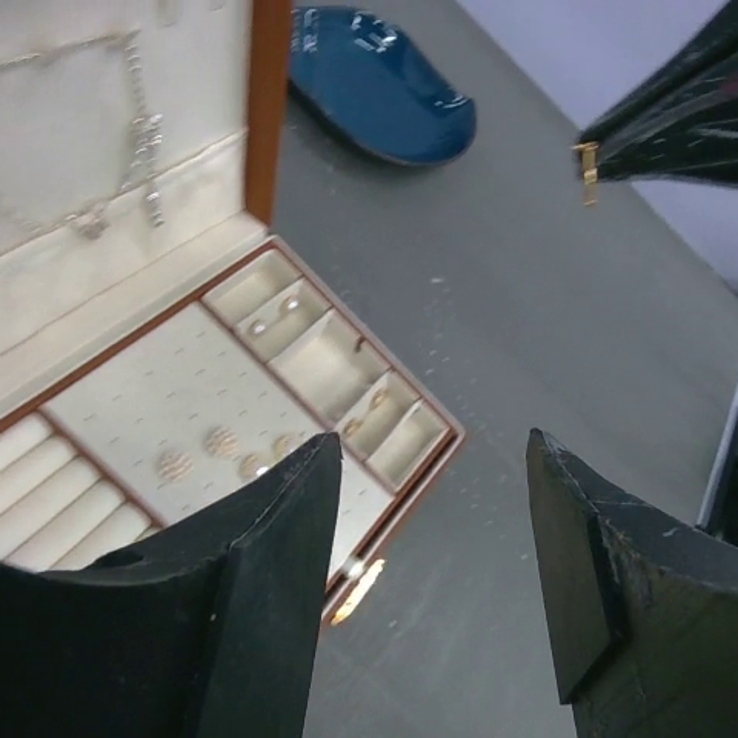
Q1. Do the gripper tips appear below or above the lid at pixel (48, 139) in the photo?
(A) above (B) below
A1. B

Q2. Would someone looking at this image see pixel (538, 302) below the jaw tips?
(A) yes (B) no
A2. B

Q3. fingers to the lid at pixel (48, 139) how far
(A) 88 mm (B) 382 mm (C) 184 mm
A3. C

